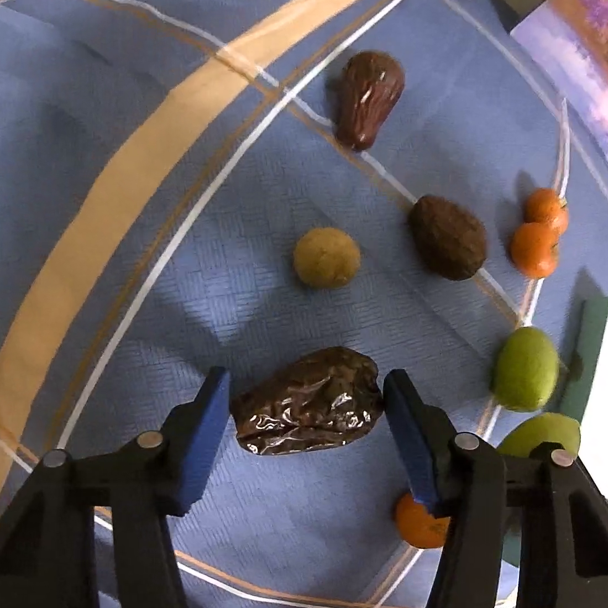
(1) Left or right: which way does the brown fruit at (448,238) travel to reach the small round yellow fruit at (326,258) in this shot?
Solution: Left.
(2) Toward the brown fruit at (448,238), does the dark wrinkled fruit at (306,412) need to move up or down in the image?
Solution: Up.
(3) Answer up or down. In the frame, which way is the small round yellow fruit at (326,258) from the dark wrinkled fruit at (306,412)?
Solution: Up.
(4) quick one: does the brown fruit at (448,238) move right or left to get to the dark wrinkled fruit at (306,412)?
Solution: Left.
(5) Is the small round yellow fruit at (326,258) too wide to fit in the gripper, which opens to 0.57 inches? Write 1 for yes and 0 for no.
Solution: 1
